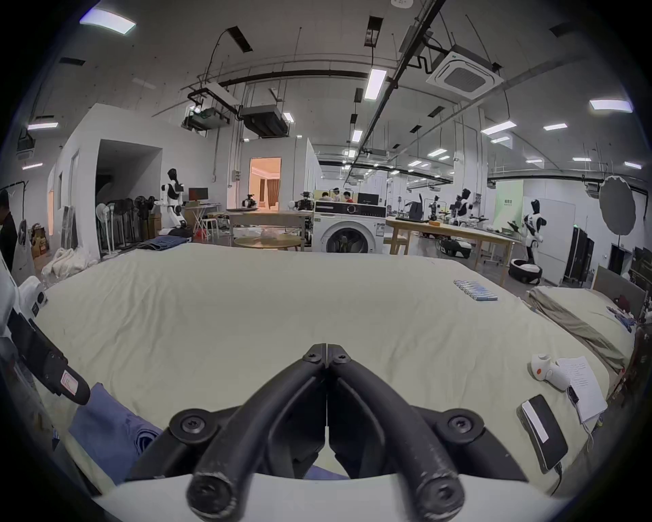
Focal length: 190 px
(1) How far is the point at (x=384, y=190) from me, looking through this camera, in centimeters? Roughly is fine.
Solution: About 798 cm.
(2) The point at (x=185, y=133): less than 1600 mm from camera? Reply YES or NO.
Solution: NO.
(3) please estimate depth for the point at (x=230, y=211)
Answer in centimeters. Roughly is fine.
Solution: About 170 cm.
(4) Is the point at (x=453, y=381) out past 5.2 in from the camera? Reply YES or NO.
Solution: YES.
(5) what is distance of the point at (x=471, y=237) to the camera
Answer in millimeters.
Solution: About 1504 mm.
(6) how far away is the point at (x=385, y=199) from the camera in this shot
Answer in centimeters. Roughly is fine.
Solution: About 797 cm.
